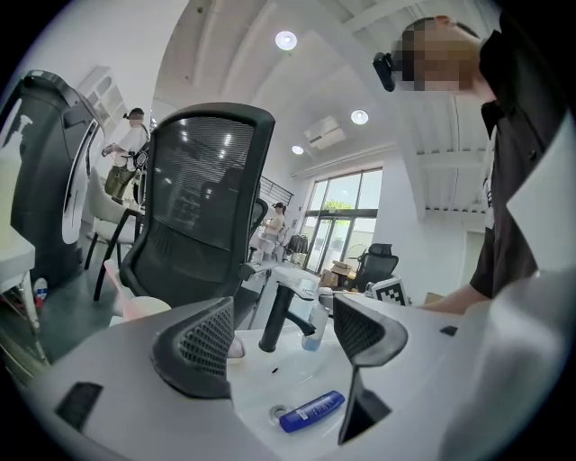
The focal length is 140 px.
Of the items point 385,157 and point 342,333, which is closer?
point 342,333

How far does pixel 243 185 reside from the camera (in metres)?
0.26

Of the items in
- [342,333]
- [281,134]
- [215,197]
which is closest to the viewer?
[342,333]

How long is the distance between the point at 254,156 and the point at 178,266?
1.206 feet

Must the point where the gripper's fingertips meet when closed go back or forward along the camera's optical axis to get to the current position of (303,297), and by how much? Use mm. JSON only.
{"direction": "forward", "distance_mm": 121}

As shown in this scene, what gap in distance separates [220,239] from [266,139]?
0.25m

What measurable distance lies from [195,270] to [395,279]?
479mm

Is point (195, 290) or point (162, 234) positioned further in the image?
point (162, 234)

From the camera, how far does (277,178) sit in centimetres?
622.3

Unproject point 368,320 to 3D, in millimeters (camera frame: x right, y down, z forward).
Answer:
(51, 54, 66)

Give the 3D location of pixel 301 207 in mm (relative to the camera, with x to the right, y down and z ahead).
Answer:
(803, -1050, 5935)

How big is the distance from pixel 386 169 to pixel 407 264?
2847mm

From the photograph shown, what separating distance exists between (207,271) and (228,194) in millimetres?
213

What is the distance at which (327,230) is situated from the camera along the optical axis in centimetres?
489.8

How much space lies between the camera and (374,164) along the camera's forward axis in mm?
3814

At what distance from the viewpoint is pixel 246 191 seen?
266mm

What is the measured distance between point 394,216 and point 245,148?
158.02 inches

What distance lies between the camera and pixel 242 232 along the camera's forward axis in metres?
0.29

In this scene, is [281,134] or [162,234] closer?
[162,234]

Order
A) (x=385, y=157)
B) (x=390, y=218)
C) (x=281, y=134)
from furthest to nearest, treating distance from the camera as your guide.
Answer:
(x=281, y=134)
(x=385, y=157)
(x=390, y=218)

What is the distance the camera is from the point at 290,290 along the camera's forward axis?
0.929ft

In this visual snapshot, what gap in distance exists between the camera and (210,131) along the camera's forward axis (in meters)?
0.24

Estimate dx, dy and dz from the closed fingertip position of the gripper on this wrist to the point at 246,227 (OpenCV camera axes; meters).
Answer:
(-0.090, -0.062, 0.181)

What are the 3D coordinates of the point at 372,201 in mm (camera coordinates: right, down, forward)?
(2784, -946, 3797)

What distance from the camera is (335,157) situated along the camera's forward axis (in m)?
4.71

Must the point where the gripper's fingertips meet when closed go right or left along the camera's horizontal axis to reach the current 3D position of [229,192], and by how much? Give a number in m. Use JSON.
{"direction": "left", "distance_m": 0.126}

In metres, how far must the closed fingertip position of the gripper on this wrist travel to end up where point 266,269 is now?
0.31
